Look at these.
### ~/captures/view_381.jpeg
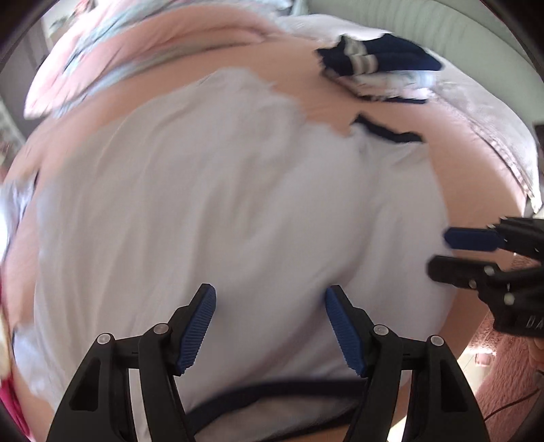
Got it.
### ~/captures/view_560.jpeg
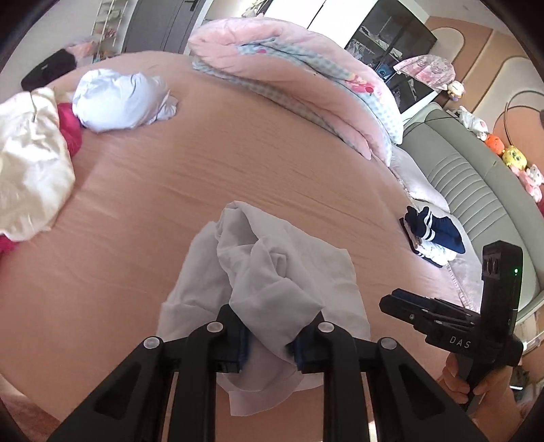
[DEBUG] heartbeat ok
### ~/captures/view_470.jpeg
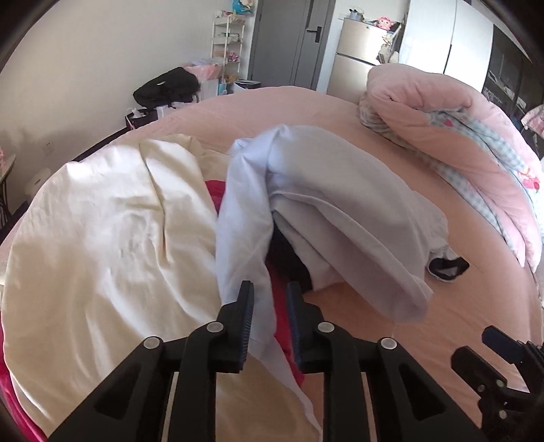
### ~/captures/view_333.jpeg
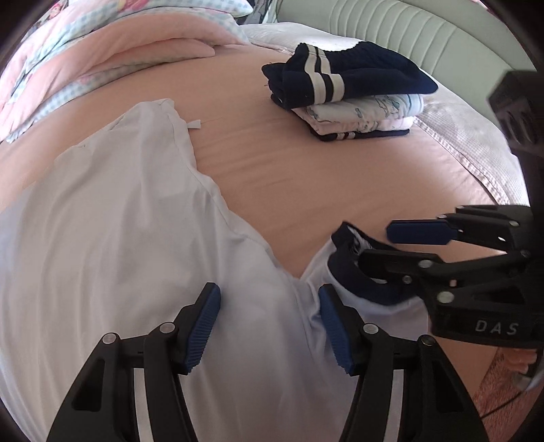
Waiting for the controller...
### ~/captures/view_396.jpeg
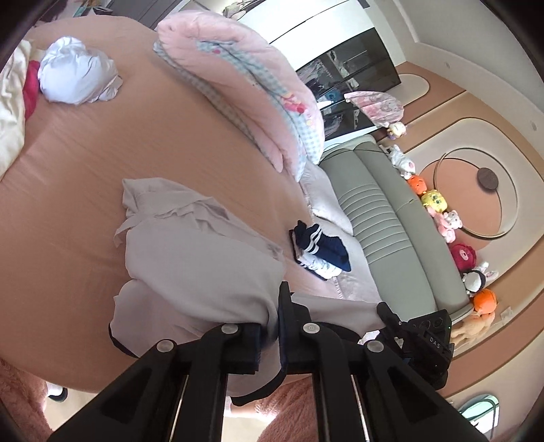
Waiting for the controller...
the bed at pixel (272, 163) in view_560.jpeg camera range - 38.3 centimeters.
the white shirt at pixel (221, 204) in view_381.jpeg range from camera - 15.5 centimeters.
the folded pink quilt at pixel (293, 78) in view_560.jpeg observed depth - 56.2 centimeters.
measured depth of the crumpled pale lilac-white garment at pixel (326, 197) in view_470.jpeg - 12.0 centimeters.
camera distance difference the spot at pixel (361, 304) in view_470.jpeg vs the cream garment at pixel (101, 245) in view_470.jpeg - 6.2 centimeters.
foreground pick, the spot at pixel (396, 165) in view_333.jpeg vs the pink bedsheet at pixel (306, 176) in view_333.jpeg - The pink bedsheet at pixel (306, 176) in view_333.jpeg.
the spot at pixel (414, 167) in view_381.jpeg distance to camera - 17.9 centimeters.
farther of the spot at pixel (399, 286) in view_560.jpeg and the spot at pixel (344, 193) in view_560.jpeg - The spot at pixel (344, 193) in view_560.jpeg.
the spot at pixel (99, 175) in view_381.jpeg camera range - 19.0 centimeters.
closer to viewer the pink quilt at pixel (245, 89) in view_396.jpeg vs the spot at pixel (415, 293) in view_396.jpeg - The pink quilt at pixel (245, 89) in view_396.jpeg.
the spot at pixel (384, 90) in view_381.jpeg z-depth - 23.7 centimeters.
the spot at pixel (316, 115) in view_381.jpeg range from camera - 22.2 centimeters.
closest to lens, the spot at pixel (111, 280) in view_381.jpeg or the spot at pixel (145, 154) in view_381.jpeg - The spot at pixel (111, 280) in view_381.jpeg.
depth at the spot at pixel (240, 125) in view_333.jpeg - 20.6 centimeters.
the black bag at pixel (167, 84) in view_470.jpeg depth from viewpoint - 108.9 centimeters.
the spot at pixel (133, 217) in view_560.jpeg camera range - 19.1 centimeters.
